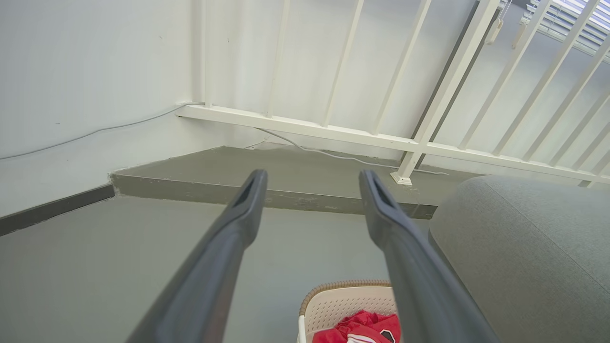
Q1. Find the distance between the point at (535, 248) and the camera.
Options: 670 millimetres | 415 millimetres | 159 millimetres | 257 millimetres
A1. 415 millimetres

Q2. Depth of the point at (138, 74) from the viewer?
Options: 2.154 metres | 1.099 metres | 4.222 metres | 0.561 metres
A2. 0.561 metres

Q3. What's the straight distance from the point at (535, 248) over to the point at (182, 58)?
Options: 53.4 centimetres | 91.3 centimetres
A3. 91.3 centimetres

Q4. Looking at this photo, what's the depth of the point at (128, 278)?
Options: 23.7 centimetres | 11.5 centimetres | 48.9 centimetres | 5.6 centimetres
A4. 48.9 centimetres

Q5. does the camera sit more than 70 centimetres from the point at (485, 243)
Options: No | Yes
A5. No

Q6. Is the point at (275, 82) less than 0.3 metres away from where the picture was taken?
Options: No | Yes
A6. No

